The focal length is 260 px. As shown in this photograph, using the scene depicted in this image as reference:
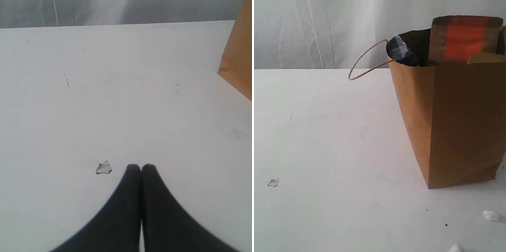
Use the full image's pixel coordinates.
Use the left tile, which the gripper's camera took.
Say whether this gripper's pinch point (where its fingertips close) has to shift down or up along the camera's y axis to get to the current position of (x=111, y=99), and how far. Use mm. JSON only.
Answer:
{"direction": "up", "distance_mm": 75}

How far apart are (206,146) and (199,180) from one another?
70mm

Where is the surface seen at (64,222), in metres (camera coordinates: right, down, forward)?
(-0.068, 0.107, 0.298)

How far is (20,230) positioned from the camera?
11.32 inches

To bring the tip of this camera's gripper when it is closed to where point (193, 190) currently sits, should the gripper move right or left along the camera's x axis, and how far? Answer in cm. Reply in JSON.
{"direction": "right", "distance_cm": 8.3}

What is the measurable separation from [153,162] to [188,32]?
1.694 ft

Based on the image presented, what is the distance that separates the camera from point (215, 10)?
2.588ft

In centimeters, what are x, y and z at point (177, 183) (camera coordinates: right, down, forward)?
(6.9, 7.7, 34.8)

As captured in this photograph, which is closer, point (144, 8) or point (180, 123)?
point (180, 123)

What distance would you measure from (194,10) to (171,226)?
821mm

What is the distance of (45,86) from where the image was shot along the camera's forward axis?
48.8 cm

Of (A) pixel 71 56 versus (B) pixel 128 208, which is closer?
(B) pixel 128 208

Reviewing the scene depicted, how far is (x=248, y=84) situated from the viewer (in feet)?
1.626

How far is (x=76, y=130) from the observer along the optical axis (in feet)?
1.338

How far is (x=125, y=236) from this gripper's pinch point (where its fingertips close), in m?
0.054

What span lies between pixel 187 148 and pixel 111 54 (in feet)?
1.043

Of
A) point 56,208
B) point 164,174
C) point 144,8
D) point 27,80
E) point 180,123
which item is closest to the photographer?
point 56,208

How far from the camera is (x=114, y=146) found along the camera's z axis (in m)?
0.389

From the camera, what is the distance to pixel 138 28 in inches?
29.26

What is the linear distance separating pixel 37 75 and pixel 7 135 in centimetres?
16.8

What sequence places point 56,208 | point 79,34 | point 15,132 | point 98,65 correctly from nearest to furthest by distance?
1. point 56,208
2. point 15,132
3. point 98,65
4. point 79,34

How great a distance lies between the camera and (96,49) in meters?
0.617

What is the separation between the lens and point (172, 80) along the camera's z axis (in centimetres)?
54.4

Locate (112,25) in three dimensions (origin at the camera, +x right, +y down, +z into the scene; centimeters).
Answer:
(-3.9, -29.0, 73.8)

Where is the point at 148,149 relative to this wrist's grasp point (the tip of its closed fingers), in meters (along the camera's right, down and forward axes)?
(0.027, 0.009, 0.270)

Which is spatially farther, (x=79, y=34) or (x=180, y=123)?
(x=79, y=34)
